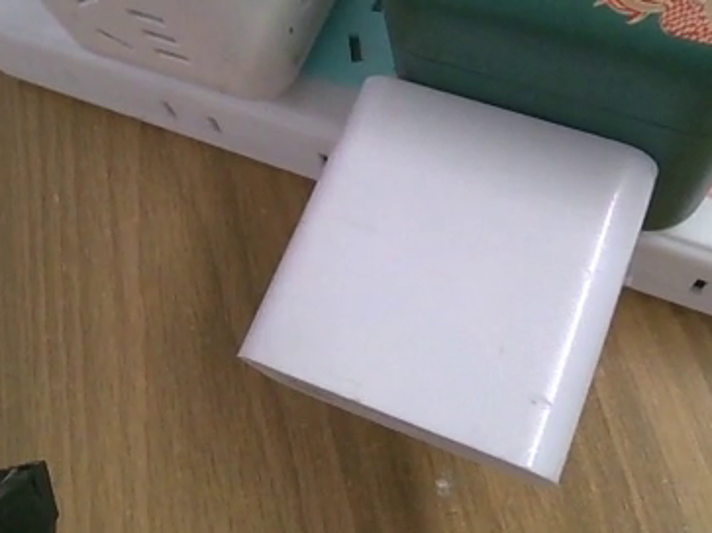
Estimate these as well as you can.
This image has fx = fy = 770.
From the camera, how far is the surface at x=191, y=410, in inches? 6.9 inches
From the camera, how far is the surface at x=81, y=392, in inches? 7.1 inches
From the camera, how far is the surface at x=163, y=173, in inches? 7.8 inches
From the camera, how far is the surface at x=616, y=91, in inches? 4.0 inches
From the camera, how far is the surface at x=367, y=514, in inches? 6.4 inches
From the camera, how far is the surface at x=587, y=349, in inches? 4.1 inches
